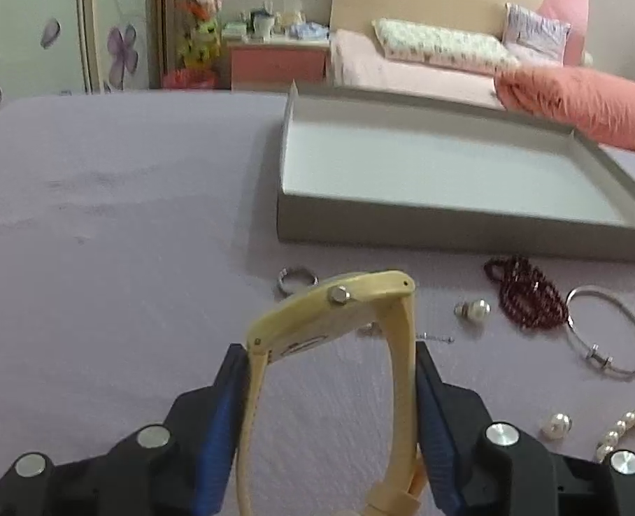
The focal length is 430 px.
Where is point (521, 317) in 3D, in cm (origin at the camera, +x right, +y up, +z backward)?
(11.7, -3.5, -22.7)

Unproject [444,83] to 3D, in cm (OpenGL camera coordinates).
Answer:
(48.8, 67.4, -151.6)

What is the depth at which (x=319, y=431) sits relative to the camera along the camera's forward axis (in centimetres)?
17.1

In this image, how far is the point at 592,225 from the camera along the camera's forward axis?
0.827 feet

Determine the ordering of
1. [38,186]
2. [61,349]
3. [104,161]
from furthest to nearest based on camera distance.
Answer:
[104,161]
[38,186]
[61,349]

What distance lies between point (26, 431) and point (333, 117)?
0.36 meters

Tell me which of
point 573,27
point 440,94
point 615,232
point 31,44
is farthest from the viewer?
point 573,27

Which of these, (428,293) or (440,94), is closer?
(428,293)

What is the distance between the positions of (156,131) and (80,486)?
361mm

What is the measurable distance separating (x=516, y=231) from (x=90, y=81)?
1.54 meters

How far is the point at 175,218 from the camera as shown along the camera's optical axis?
0.896 feet

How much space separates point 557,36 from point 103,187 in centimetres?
240.9

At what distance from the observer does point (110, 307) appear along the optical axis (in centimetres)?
21.0

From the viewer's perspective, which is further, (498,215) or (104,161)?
(104,161)

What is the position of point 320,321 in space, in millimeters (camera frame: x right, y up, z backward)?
(1, -16, -104)

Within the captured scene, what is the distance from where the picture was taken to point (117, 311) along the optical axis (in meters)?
0.21

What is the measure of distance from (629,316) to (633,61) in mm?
2905

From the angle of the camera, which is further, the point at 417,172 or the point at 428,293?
the point at 417,172

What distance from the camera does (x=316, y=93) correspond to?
15.72 inches

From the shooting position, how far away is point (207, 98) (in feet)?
1.43

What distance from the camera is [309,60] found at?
1.79 meters

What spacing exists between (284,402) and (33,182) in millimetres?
280

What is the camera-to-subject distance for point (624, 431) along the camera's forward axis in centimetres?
16.9
